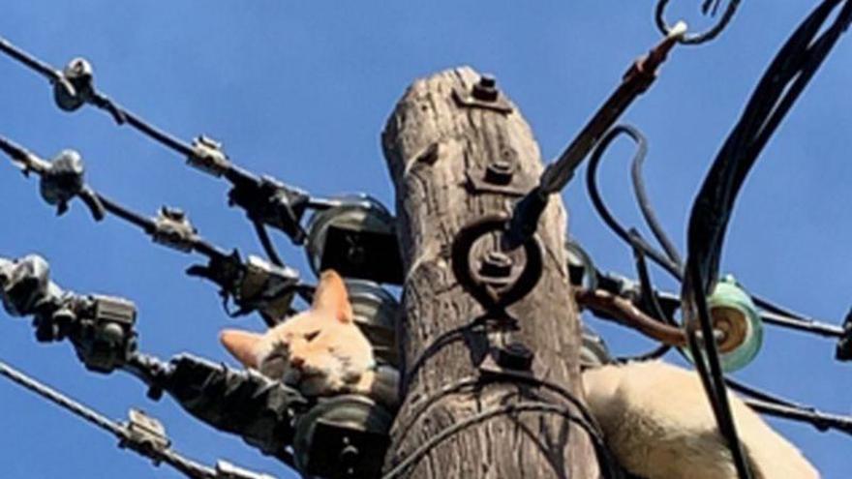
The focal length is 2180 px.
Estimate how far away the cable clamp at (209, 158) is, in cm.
582.8
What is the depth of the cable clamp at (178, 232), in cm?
537.9
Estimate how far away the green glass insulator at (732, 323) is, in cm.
426.6
